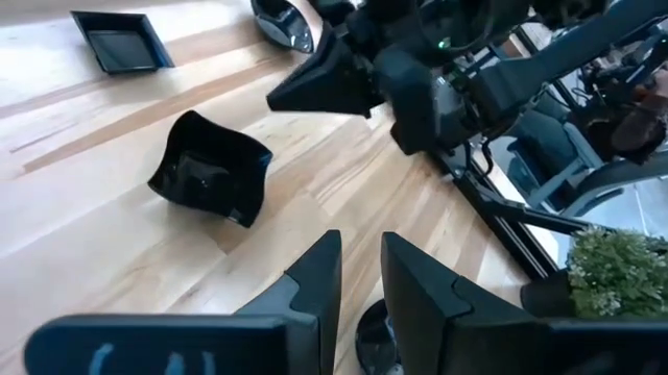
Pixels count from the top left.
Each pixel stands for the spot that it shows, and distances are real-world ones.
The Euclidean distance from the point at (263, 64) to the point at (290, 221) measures 20.7 cm.
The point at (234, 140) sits 27.4 cm from the camera.
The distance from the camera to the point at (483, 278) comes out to 50.4 cm.
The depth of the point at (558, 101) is 159.5 cm.
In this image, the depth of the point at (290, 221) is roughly 34.6 cm.
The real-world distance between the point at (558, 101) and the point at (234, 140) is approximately 178.8 cm.
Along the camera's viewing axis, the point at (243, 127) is 36.0 cm out.
